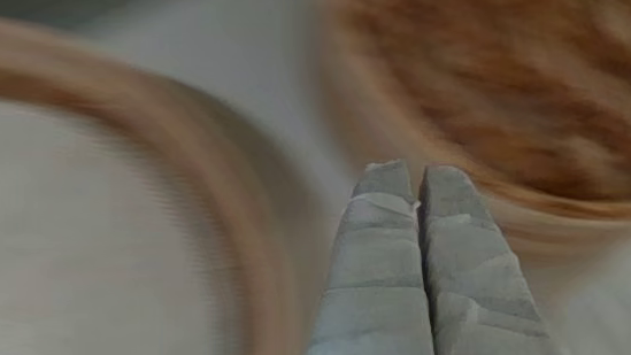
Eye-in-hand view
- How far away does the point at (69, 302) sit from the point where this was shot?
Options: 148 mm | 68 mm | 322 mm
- 322 mm
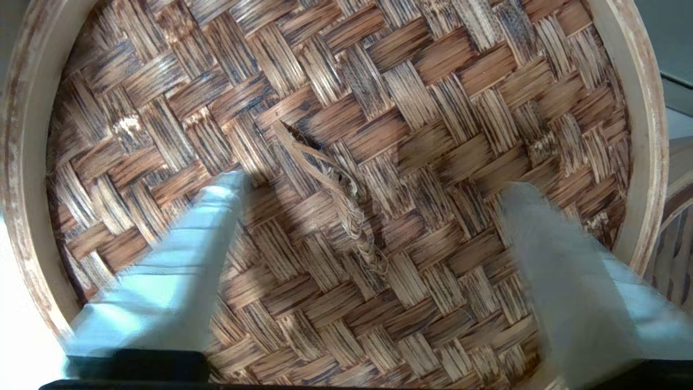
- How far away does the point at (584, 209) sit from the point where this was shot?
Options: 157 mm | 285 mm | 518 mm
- 157 mm
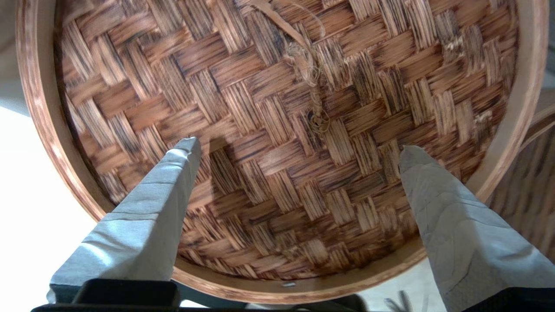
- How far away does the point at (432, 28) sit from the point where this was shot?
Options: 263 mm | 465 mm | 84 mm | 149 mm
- 149 mm
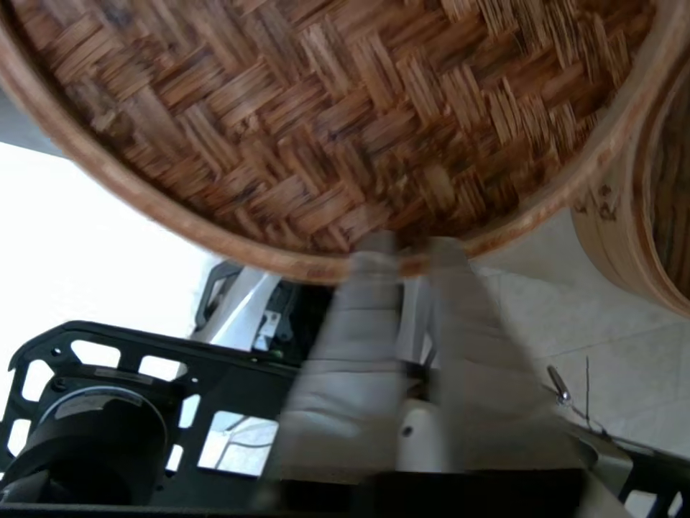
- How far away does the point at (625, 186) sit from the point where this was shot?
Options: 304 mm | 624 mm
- 304 mm
